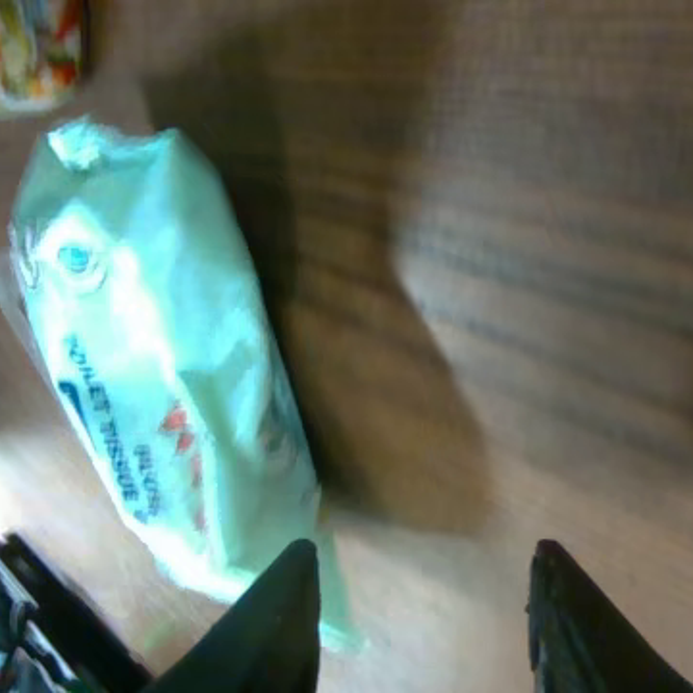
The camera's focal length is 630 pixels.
Is the gripper's aim off the pale green plastic packet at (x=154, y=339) by no more than 4 cm? Format: JSON
Answer: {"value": false}
